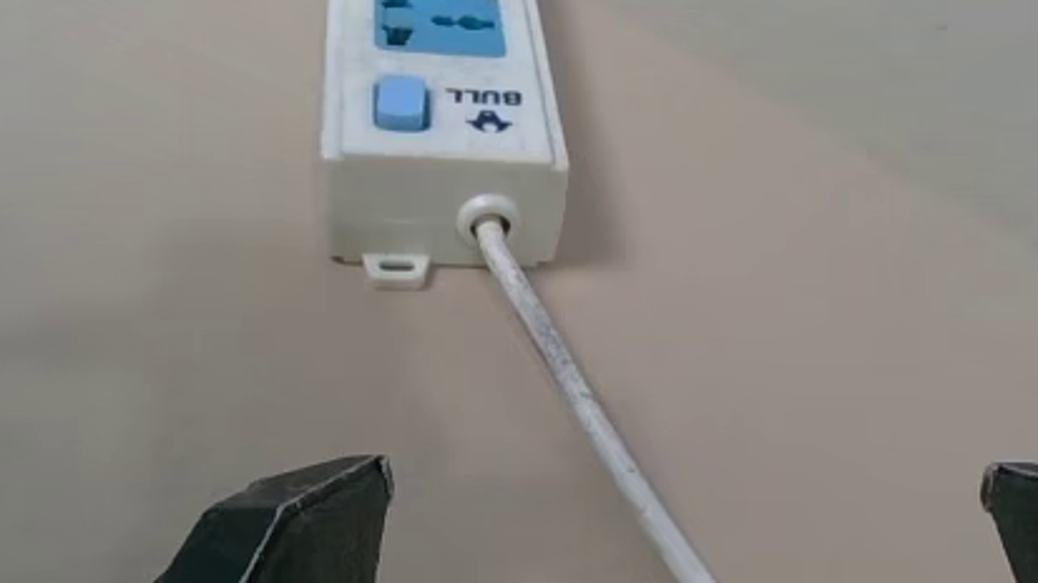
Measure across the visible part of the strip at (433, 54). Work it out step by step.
Actual size ≈ 5.4 cm
Opposite edges: (325, 54), (544, 54)
Size in the image = 544 - 325 = 219 px
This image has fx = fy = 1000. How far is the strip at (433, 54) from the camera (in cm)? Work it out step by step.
Depth = focal length × actual size / size in the image = 1000 × 5.4 / 219 = 24.7 cm
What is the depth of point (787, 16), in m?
0.376
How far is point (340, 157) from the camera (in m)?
0.217
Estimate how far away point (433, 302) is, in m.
0.236
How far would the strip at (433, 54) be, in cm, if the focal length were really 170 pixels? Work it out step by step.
Depth = focal length × actual size / size in the image = 170 × 5.4 / 219 = 4.2 cm
